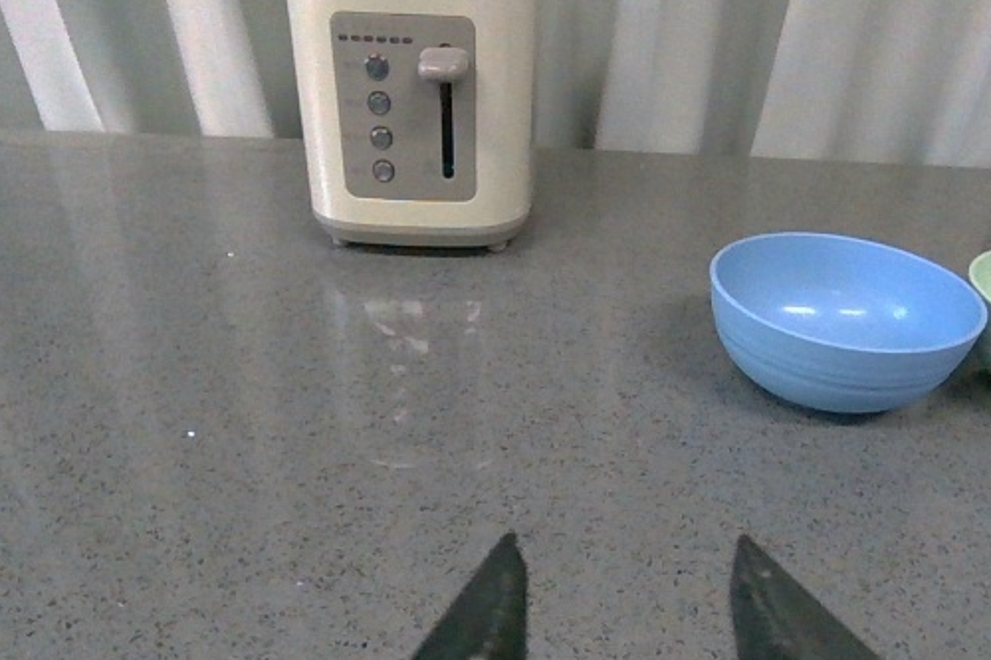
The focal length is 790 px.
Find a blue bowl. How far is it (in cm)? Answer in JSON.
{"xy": [847, 320], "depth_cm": 44.8}
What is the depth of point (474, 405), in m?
0.394
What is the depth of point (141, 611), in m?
0.276
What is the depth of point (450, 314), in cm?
47.5
